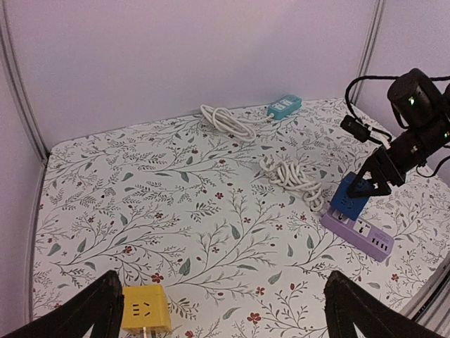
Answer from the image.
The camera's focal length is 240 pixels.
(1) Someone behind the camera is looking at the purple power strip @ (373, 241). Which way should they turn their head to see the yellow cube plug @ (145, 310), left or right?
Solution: left
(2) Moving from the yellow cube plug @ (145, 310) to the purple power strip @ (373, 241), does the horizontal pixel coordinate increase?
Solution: yes
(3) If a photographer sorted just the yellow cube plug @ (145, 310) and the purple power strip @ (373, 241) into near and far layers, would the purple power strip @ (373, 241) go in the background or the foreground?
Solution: the background
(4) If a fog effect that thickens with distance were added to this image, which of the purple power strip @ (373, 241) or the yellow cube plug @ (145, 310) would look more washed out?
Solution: the purple power strip
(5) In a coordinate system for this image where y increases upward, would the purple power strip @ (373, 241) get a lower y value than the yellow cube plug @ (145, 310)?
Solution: no
